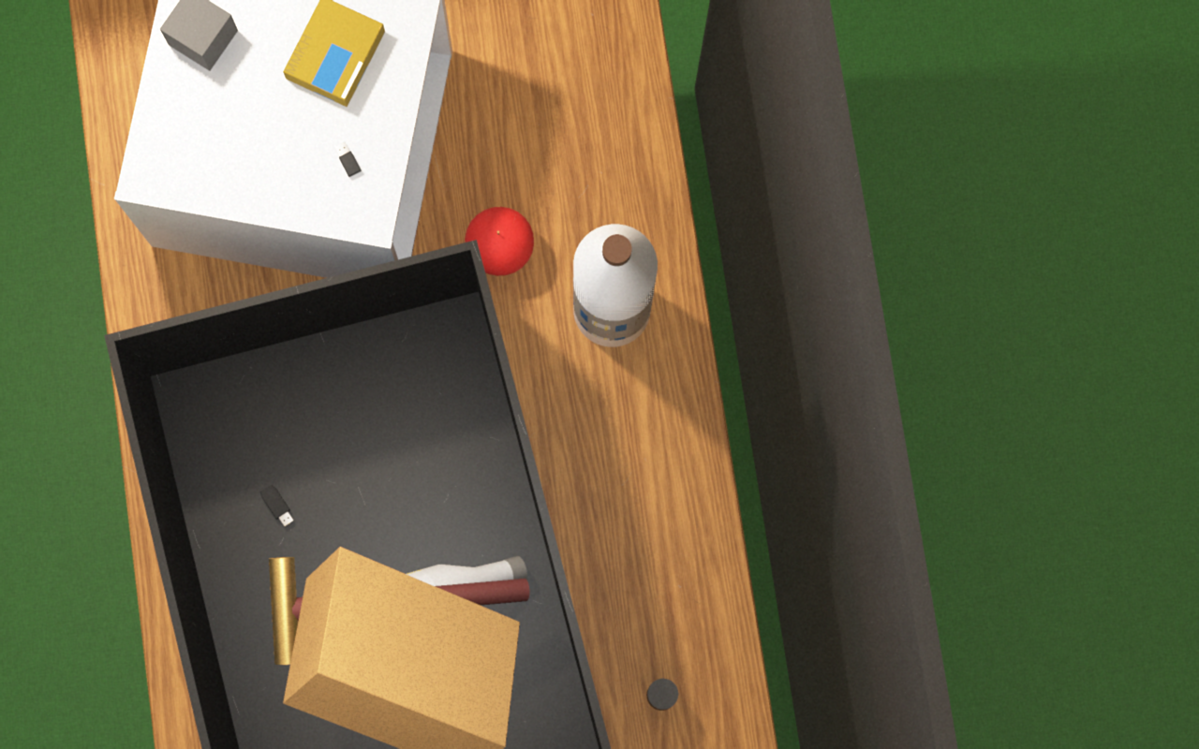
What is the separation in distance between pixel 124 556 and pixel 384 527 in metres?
0.991

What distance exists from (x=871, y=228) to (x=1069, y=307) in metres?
0.322

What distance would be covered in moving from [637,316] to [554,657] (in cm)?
39.4

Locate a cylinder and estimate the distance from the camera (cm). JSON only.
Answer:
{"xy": [662, 694], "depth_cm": 260.4}

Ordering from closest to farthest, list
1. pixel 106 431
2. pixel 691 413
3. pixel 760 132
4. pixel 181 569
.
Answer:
pixel 181 569
pixel 691 413
pixel 760 132
pixel 106 431

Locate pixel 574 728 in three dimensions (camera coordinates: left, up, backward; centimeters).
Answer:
(2.7, -39.1, -263.6)

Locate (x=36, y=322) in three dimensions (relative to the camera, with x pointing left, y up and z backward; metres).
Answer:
(0.849, 0.078, -3.599)

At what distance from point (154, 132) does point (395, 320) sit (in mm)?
363

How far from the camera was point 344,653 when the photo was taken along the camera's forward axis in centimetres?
234.6

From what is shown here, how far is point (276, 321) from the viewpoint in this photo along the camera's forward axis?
2595 mm

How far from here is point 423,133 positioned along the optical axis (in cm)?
274.3

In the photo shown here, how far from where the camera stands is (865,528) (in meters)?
2.477

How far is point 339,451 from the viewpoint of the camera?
8.809 ft

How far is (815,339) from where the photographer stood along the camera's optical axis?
8.719ft

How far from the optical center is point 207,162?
2514 mm

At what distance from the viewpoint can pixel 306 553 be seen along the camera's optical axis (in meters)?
2.665

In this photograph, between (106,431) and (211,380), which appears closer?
(211,380)

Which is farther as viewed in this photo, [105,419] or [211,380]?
[105,419]

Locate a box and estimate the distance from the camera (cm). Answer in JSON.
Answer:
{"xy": [401, 658], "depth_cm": 238.2}
